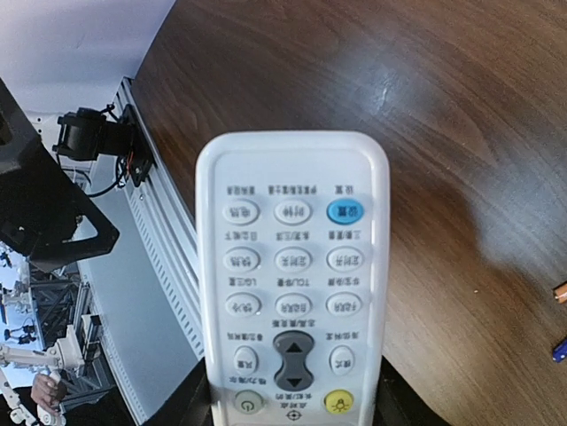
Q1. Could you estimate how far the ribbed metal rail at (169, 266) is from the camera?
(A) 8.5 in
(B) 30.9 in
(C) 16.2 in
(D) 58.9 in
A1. C

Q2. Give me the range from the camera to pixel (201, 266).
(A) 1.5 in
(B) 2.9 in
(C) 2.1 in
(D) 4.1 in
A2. B

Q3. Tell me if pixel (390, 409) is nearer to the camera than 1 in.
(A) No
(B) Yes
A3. A

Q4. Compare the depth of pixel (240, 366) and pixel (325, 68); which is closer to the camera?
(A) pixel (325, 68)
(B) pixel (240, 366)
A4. B

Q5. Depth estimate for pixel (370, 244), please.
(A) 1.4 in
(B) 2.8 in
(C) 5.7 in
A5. B

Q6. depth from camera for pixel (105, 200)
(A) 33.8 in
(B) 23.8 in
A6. B

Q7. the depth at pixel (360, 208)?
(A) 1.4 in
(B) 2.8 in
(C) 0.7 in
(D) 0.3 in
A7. B

